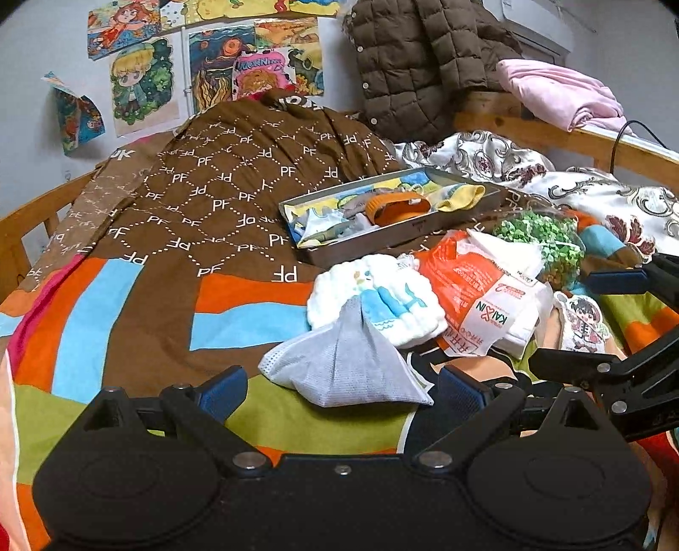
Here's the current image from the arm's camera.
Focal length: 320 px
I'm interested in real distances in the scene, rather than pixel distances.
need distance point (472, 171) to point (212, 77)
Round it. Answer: That's roughly 100 cm.
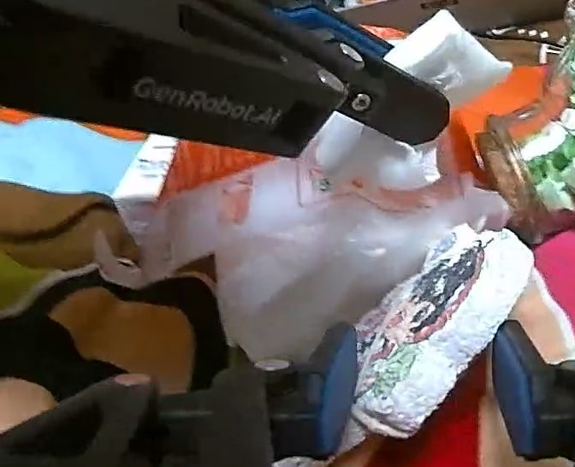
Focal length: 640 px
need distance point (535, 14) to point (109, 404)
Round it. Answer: That's roughly 40 cm.
